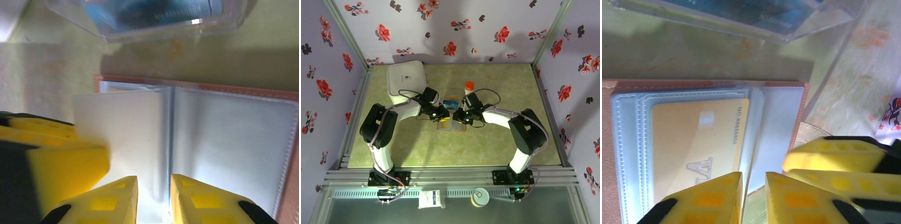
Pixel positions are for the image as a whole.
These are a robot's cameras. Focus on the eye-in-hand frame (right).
L/R of the tan-gold credit card near 695,135 w.r.t. gripper: Left
